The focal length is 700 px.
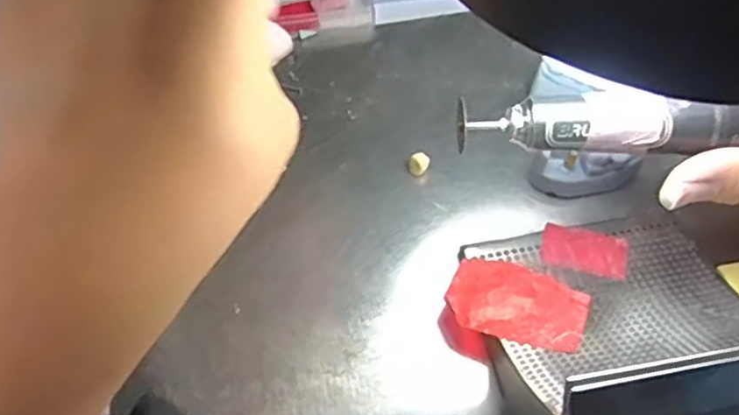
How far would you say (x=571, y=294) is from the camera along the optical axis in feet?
0.92

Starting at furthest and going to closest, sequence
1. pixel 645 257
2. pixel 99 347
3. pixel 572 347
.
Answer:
pixel 645 257 → pixel 572 347 → pixel 99 347

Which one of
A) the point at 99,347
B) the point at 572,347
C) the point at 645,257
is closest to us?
the point at 99,347

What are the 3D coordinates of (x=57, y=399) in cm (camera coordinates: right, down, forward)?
(-7.4, 4.6, 16.6)

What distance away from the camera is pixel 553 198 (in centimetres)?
32.2

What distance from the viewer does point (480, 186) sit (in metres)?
0.33

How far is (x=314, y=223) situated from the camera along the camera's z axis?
31.2 centimetres

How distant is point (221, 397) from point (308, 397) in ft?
0.11

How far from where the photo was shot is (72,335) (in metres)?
0.16

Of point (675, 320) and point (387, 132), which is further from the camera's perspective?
point (387, 132)

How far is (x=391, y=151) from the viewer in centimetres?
33.4

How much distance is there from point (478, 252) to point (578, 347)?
0.204 feet

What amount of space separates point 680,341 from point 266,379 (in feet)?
0.52

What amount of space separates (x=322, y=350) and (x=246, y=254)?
0.06 meters

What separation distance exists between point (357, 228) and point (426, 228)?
31 millimetres

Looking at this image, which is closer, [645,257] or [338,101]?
[645,257]

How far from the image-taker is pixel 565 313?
273mm

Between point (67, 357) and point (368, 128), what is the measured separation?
20.6 centimetres

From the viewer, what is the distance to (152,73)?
0.594ft

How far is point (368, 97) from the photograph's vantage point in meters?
0.36

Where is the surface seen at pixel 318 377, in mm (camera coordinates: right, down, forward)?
(-20, 67, 275)

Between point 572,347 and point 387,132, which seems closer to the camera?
point 572,347

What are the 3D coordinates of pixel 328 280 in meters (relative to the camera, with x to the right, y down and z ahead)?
(-0.018, 0.031, 0.298)
